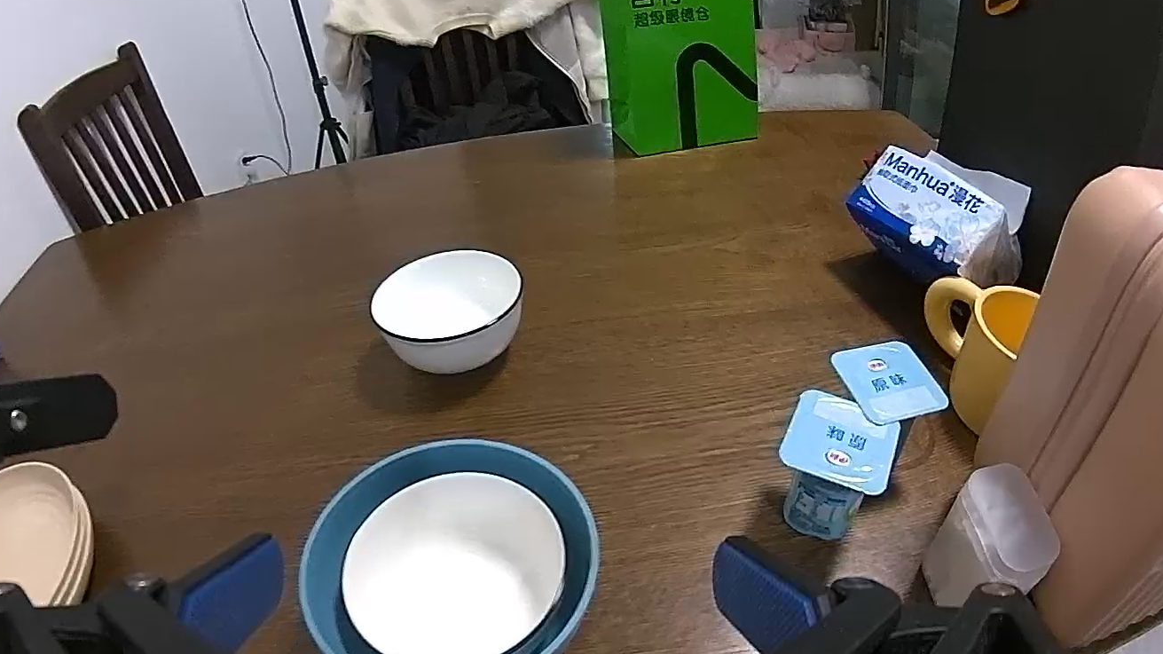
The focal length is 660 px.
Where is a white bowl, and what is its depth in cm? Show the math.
Position in the image: (451, 572)
Edge pixels: (342, 597), (564, 545)
Span in pixels = √((564 - 342)² + (597 - 545)²) = 228 px
True span ≈ 11.6 cm
Distance from the camera = focal length × true span / span in pixels = 660 × 11.6 / 228 = 33.6 cm
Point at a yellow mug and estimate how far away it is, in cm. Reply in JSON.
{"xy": [1003, 311], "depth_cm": 37.9}
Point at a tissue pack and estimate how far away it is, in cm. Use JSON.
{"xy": [934, 224], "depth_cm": 42.3}
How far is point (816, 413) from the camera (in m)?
0.34
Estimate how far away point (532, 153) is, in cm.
79.7
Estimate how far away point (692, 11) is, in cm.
64.2
